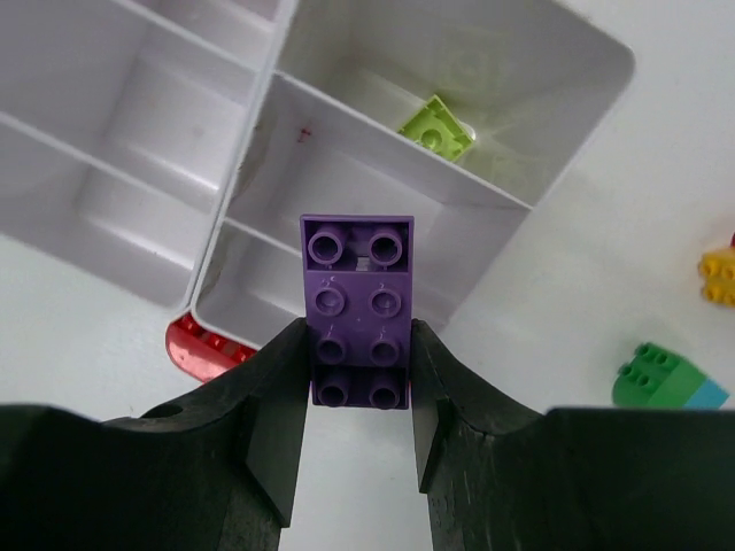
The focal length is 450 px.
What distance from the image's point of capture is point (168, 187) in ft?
0.788

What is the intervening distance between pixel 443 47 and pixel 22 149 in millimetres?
175

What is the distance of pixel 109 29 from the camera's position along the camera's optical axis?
20.0 cm

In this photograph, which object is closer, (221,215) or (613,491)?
(613,491)

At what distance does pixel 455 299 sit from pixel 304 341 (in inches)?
2.75

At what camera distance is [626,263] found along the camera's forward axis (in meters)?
0.273

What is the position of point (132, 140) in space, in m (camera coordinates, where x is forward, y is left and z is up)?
(0.237, 0.130, 0.070)

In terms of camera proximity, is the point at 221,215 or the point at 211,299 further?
the point at 211,299

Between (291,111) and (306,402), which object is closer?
(306,402)

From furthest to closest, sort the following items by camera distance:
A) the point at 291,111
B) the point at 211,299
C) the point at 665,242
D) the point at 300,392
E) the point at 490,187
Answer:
the point at 665,242 > the point at 211,299 > the point at 291,111 > the point at 490,187 > the point at 300,392

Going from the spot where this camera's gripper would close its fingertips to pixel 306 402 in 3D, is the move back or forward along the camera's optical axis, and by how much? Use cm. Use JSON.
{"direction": "back", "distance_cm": 1.8}

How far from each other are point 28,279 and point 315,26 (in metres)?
0.215

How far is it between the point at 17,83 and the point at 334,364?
0.524 ft

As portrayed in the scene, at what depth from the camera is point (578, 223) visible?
0.873 ft

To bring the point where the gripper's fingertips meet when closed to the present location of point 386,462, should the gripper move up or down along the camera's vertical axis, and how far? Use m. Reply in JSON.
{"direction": "down", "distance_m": 0.099}

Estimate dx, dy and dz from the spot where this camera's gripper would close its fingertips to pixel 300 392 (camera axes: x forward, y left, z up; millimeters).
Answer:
(-26, 15, -14)

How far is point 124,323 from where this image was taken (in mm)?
254

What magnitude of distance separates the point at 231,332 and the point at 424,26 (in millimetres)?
142

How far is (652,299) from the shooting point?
10.92 inches

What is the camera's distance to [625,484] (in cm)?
3.1

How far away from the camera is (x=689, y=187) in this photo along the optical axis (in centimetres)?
26.8

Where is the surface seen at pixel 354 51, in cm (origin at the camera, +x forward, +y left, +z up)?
(22.2, 1.2, 11.0)

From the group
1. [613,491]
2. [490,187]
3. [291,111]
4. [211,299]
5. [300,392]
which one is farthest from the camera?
[211,299]

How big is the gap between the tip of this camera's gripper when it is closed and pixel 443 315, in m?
0.042

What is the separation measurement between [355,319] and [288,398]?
0.103ft

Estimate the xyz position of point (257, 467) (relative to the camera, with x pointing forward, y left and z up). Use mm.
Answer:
(81, 22, -35)

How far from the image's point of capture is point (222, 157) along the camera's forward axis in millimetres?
242
